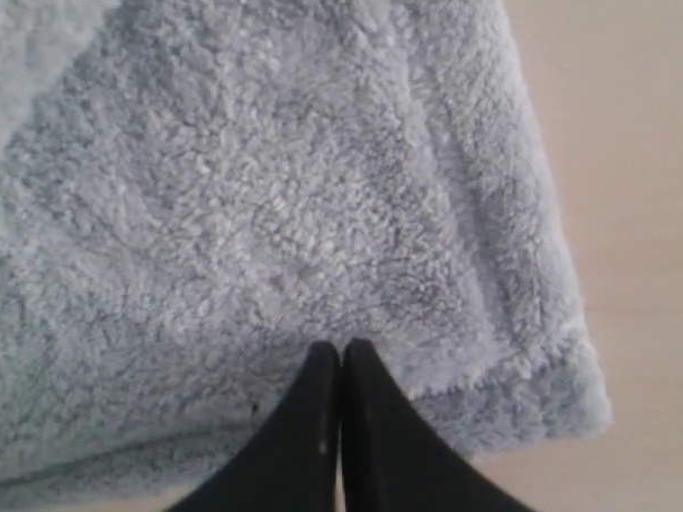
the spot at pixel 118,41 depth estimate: 0.113 m
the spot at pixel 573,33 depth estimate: 0.108 m
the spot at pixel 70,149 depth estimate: 0.118 m
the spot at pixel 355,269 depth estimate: 0.122 m
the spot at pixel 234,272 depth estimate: 0.122 m
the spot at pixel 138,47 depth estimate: 0.112 m
